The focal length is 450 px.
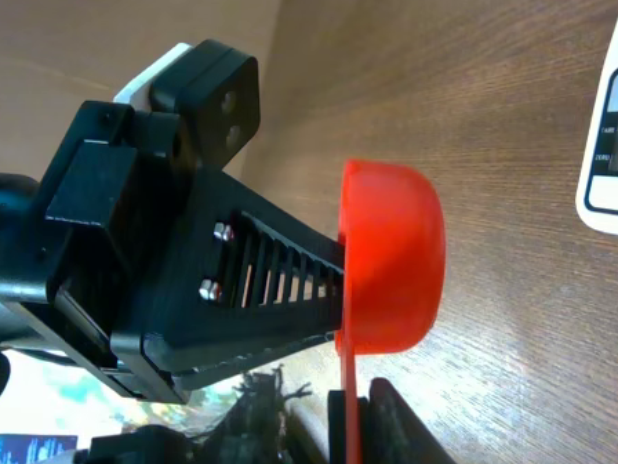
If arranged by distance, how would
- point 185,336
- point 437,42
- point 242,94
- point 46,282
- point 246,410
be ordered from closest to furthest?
1. point 246,410
2. point 46,282
3. point 185,336
4. point 242,94
5. point 437,42

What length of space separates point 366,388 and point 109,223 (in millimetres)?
257

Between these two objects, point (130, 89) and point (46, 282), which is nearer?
point (46, 282)

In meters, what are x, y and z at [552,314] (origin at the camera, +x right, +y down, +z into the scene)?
(0.111, 0.037, 0.198)

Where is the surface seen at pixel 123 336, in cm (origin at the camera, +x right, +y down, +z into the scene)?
(-5.0, 2.8, 12.3)

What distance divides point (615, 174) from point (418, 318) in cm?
10.4

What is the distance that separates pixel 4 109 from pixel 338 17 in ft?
1.841

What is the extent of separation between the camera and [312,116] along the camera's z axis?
55.9 centimetres

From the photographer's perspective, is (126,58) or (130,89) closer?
(130,89)

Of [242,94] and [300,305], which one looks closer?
[300,305]

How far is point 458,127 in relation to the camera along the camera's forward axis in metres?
0.288

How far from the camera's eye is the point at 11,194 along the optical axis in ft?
0.466

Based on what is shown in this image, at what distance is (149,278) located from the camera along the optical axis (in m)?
0.132

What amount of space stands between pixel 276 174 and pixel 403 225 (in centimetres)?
53.6

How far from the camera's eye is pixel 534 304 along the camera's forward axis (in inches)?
8.16

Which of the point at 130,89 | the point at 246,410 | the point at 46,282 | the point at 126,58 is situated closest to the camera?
the point at 246,410

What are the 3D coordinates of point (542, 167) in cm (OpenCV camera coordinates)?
(11.7, -3.2, 21.9)

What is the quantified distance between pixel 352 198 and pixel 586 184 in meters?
0.111

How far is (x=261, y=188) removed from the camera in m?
0.719

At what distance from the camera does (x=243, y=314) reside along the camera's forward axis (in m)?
0.135

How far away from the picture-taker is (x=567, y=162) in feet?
0.675

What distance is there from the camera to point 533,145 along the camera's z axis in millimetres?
227

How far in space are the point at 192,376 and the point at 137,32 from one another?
785mm
